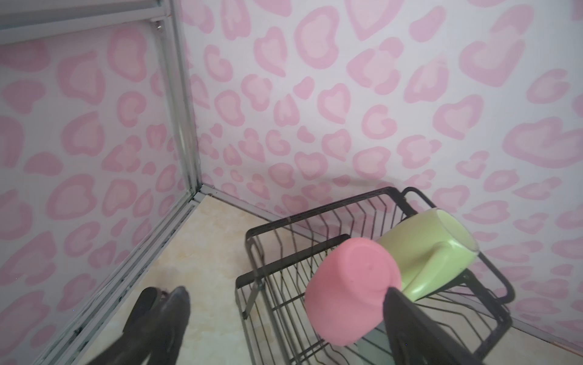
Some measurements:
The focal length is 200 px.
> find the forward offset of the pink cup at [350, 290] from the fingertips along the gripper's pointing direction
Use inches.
2.1 in
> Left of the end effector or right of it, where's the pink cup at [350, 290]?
Right
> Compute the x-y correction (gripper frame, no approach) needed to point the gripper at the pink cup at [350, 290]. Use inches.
Right 2.3 in / down 2.6 in
